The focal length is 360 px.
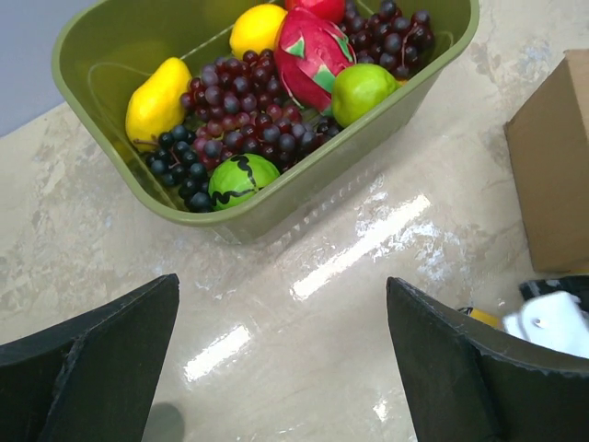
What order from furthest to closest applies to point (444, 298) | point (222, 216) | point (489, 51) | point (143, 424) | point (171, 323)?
point (489, 51) > point (444, 298) > point (222, 216) > point (171, 323) > point (143, 424)

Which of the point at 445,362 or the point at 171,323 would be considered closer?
the point at 445,362

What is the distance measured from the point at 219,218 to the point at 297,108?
0.760 ft

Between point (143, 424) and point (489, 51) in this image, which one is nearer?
point (143, 424)

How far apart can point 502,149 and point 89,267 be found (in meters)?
0.563

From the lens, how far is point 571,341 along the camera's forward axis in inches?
8.42

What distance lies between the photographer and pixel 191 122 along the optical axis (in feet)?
1.481

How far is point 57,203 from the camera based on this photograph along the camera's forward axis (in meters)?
0.474

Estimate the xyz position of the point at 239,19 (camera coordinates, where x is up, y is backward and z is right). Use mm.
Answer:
(261, -455, -78)

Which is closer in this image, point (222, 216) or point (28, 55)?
point (222, 216)

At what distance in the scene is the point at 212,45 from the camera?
47.4 cm

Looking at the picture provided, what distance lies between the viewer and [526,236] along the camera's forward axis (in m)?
0.448

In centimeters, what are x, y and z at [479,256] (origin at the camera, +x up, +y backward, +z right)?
(-4.0, -44.2, 22.2)

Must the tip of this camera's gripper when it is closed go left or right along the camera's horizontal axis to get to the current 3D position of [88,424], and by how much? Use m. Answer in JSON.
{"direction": "left", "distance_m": 0.042}

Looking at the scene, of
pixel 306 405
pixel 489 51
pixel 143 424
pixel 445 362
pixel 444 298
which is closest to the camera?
pixel 445 362

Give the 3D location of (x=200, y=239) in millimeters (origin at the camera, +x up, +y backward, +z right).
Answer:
(-20, -456, -127)

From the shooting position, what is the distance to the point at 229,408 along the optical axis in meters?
0.398

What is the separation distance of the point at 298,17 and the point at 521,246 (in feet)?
1.270

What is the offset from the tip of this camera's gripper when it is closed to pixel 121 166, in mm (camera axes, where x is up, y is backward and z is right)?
(73, -152, -142)

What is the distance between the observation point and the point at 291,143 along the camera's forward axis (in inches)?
15.35

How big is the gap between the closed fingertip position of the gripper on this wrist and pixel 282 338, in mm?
292

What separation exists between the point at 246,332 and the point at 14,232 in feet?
1.098

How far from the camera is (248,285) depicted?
0.438 m

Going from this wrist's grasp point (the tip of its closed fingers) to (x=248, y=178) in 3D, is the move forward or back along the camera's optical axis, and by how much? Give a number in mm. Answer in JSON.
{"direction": "forward", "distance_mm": 212}

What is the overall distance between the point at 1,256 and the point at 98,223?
0.415ft

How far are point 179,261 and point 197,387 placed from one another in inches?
5.88

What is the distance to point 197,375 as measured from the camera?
0.408m
